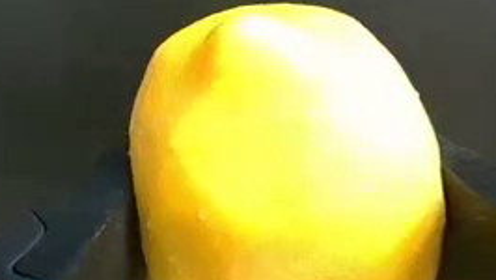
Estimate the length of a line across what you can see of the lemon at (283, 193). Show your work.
Actual size: about 4.2 cm
Opposite edges: (139, 213), (439, 173)
Size in pixels = sqrt((439 - 139)^2 + (213 - 173)^2) = 303 px
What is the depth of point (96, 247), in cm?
6.9
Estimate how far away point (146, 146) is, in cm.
8.3
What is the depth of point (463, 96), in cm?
13.1
